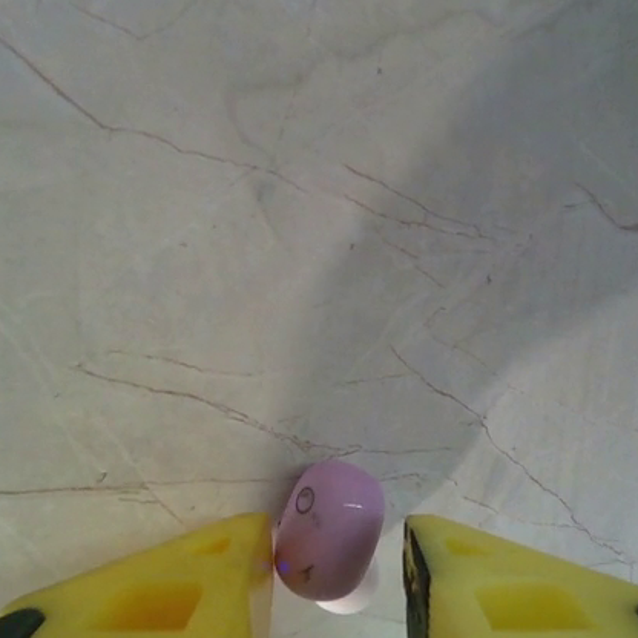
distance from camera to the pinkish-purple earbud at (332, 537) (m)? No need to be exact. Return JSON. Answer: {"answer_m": 0.09}
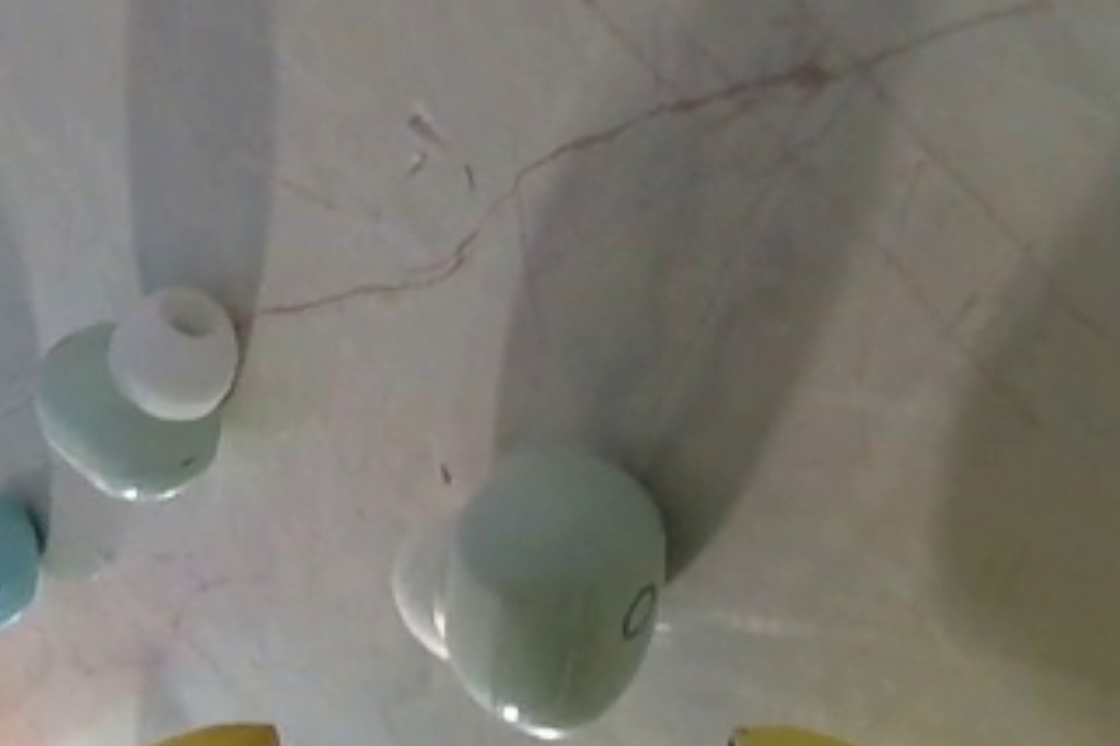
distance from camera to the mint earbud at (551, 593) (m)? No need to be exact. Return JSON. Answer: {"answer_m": 0.09}
